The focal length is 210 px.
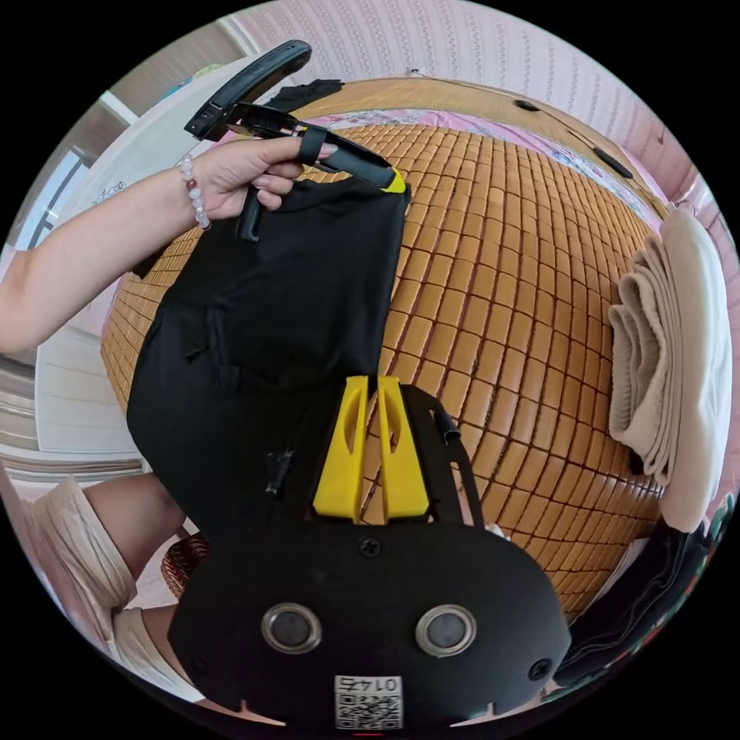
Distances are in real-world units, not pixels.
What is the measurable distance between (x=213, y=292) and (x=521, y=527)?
0.55 m

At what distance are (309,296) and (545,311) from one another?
296 millimetres

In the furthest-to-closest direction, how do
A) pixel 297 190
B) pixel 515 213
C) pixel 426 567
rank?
1. pixel 297 190
2. pixel 515 213
3. pixel 426 567

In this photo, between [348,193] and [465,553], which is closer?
[465,553]

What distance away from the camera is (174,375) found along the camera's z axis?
0.28 m

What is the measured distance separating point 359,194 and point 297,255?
0.14 metres

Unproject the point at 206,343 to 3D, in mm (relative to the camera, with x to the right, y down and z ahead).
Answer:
(-252, -52, 278)

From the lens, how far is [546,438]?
7.18 inches

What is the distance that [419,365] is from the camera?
224mm

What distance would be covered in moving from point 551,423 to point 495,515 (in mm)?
117

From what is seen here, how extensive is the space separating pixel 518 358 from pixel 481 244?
0.16 metres

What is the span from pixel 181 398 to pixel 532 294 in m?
0.52

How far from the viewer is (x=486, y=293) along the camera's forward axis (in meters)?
0.22

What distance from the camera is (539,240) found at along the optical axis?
215mm

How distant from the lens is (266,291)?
0.28m

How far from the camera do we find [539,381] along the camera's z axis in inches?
7.67

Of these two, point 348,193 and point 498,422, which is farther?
point 348,193

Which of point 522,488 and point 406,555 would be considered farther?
point 522,488

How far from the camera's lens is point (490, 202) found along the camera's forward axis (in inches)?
9.28

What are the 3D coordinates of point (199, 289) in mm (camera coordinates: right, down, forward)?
(-318, -163, 311)

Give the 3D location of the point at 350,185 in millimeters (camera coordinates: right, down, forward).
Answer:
(-30, -313, 271)

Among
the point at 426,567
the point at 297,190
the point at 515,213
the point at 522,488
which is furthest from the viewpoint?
the point at 297,190

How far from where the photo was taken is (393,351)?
233mm
